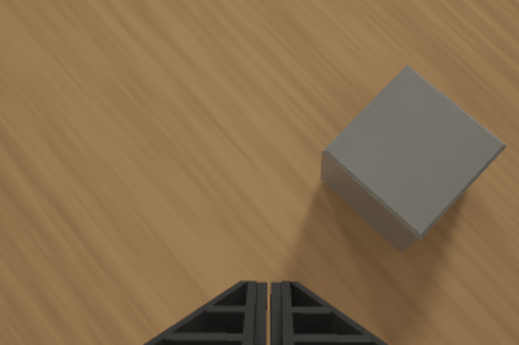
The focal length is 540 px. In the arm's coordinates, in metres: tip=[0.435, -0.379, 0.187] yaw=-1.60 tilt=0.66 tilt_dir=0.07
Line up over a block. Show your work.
Block: pixel (408, 158)
Where the gripper would land if lowered vertically: (291, 300)
Error right in the image ≈ 0.045 m
Error up in the image ≈ 0.050 m
Image right, in the arm's axes = (cos(yaw), sin(yaw)) = (cos(-1.60), sin(-1.60)) = (-0.029, -1.000)
Image up, in the arm's axes = (-sin(yaw), cos(yaw)) = (1.000, -0.029)
Move = error right · image right + error up · image up = 0.045 · (-0.029, -1.000) + 0.050 · (1.000, -0.029) = (0.049, -0.046) m
New position = tip + move = (0.435, -0.379) + (0.049, -0.046) = (0.484, -0.425) m
Distance to move = √(0.049² + (-0.046)²) = 0.067 m
Already lined up (within 0.02 m)? 0.067 ≥ 0.02, so no
